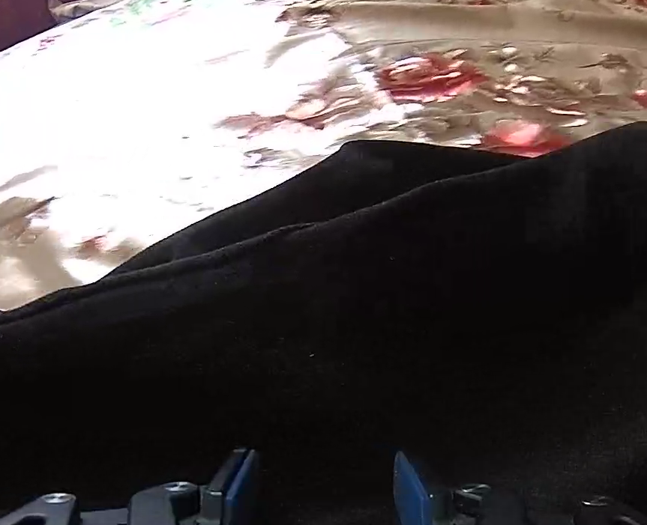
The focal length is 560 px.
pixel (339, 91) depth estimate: 45 centimetres
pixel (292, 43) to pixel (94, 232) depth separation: 25 centimetres
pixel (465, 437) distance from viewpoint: 16 centimetres
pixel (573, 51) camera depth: 47 centimetres
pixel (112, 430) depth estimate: 17 centimetres
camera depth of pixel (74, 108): 54 centimetres
